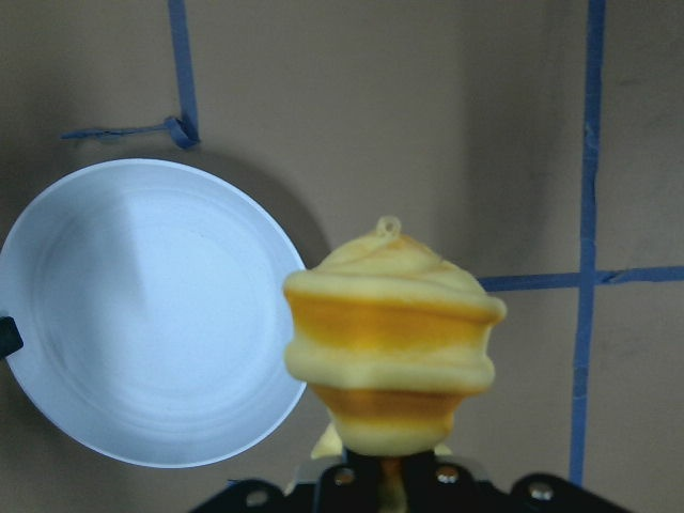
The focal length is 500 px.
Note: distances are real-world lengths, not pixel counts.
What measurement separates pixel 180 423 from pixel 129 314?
0.082 metres

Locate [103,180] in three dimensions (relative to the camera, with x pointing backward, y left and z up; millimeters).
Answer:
(-292, 142, 45)

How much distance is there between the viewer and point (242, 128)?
0.303 metres

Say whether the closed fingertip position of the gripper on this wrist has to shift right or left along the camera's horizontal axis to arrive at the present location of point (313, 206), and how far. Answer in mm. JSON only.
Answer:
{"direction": "left", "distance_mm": 31}

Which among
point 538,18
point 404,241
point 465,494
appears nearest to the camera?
point 465,494

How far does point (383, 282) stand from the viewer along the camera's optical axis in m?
0.125

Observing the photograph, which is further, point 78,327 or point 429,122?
point 78,327

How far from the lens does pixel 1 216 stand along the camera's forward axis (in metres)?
0.318

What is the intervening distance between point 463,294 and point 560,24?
0.770 ft

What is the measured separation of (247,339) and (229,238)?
0.227 ft

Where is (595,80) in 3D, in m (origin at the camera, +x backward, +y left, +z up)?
(-0.293, -0.149, 0.104)

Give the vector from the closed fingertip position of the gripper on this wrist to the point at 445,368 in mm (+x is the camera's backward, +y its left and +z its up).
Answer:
(36, -14, 30)

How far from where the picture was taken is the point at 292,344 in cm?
13.3

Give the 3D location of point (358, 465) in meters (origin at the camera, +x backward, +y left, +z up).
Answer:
(-0.120, -0.003, -0.051)

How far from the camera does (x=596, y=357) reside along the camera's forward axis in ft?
1.096

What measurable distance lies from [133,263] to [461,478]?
268 mm

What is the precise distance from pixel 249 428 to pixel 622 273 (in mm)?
262

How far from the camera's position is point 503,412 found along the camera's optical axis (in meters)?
0.344

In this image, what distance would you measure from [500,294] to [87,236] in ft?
0.879

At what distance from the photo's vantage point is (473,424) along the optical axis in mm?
347

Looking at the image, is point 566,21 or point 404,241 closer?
point 404,241

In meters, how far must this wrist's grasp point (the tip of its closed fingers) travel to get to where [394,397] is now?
0.043

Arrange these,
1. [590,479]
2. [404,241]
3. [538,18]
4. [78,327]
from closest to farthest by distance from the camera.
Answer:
[404,241], [538,18], [78,327], [590,479]

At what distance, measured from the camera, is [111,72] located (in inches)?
11.68

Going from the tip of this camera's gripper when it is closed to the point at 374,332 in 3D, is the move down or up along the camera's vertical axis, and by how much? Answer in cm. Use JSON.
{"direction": "up", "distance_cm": 3.9}

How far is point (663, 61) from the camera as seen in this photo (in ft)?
0.952

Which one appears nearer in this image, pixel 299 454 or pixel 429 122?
pixel 429 122
